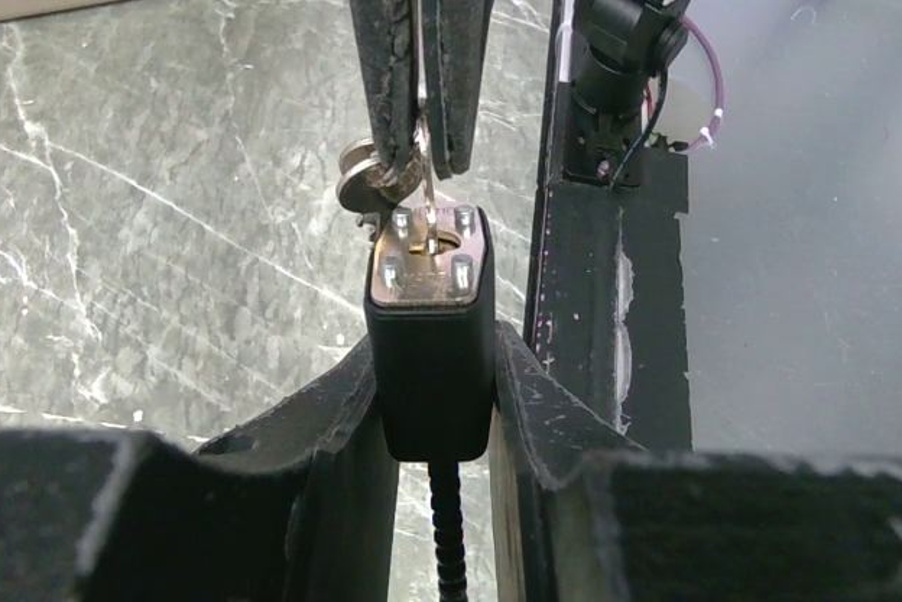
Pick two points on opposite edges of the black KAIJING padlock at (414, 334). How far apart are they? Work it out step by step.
True size ≈ 1.9 cm
Opposite edges: (369, 334), (495, 334)
Size in the image = 495 - 369 = 126 px
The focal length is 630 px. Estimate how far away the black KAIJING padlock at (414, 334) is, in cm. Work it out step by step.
Distance = focal length * true size / size in the image = 630 * 1.9 / 126 = 9.5 cm
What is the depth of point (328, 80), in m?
0.583
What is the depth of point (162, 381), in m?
0.432
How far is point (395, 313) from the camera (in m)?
0.090
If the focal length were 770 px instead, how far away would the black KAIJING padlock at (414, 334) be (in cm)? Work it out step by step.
Distance = focal length * true size / size in the image = 770 * 1.9 / 126 = 11.6 cm
